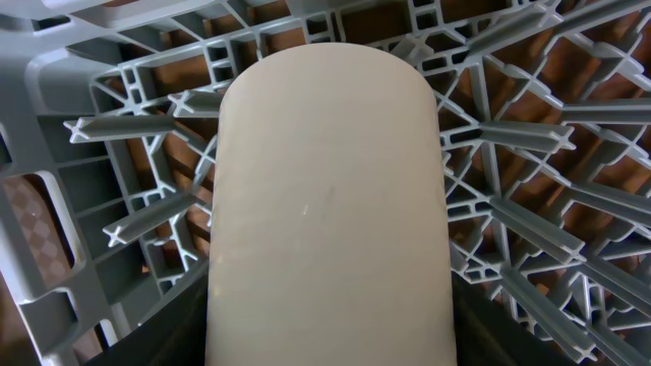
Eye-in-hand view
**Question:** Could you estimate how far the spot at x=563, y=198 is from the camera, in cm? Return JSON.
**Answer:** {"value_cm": 21.8}

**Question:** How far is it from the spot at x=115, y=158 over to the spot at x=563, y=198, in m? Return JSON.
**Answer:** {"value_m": 0.309}

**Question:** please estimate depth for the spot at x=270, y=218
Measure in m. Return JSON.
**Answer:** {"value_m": 0.071}

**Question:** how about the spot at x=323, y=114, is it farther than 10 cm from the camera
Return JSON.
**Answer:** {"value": false}

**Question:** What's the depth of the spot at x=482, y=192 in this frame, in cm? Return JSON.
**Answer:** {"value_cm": 22.1}

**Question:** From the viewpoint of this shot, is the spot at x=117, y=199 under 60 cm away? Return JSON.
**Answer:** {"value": true}

